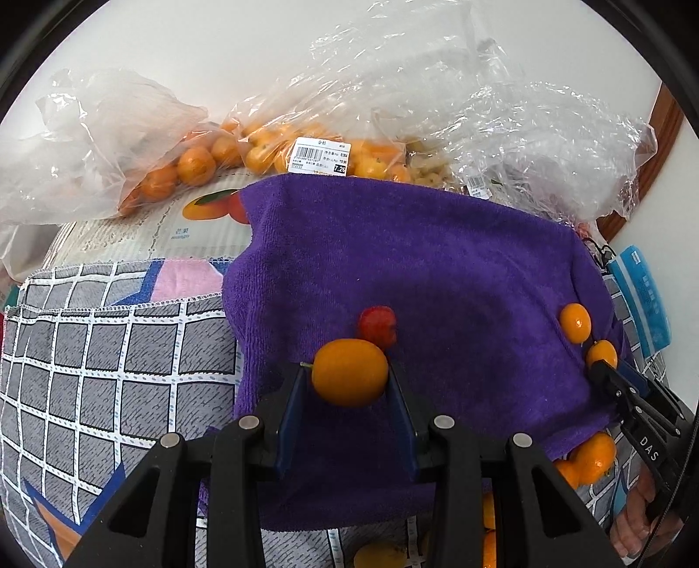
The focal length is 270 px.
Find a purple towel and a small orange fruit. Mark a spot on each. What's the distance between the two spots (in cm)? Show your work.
Purple towel: pixel (476, 281), depth ≈ 19.4 cm
Small orange fruit: pixel (350, 369), depth ≈ 10.5 cm
Offset in the image plane ≈ 11.1 cm
Depth offset = 19.4 − 10.5 = 8.9 cm
Straight-line distance = √(offset in the image plane² + depth offset²) = √(11.1² + 8.9²) = 14.2 cm
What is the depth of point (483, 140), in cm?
19.9
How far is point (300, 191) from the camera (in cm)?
17.4
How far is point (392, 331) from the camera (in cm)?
14.1
